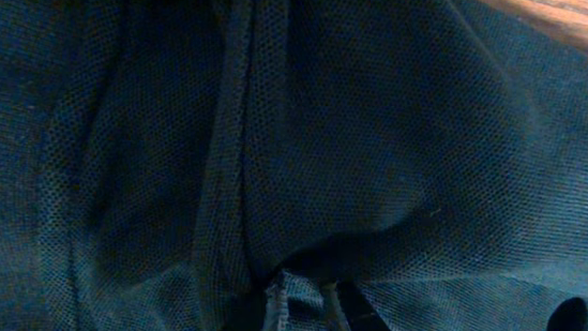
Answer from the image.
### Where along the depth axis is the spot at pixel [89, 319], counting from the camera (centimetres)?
9.6cm

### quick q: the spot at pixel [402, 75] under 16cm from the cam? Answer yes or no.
Yes

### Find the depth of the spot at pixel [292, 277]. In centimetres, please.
9.1cm

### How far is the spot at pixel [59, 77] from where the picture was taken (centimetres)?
7.9cm

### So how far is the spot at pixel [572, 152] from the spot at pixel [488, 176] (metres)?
0.028m

